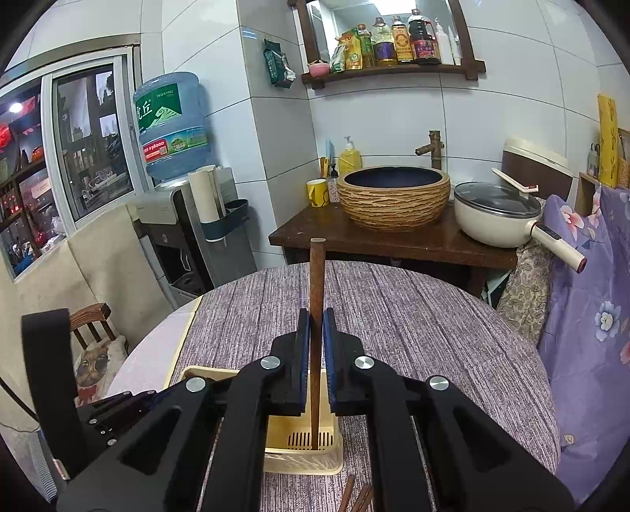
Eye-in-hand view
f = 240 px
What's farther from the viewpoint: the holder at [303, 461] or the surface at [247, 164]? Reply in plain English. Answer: Comparing the holder at [303, 461] with the surface at [247, 164], the object at greater depth is the surface at [247, 164].
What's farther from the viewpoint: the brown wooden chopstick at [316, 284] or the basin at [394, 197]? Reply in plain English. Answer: Comparing the brown wooden chopstick at [316, 284] with the basin at [394, 197], the object at greater depth is the basin.
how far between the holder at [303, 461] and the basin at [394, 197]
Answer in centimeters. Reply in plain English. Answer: The actual distance between the holder at [303, 461] and the basin at [394, 197] is close to 58.9 centimeters.
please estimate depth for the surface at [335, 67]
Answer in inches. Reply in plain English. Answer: The estimated depth of the surface at [335, 67] from the camera is 28.7 inches.
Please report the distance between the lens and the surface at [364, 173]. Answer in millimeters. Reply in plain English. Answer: The camera sees the surface at [364, 173] at a depth of 857 millimeters.
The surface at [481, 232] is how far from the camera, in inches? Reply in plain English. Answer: The distance from the camera to the surface at [481, 232] is 20.1 inches.
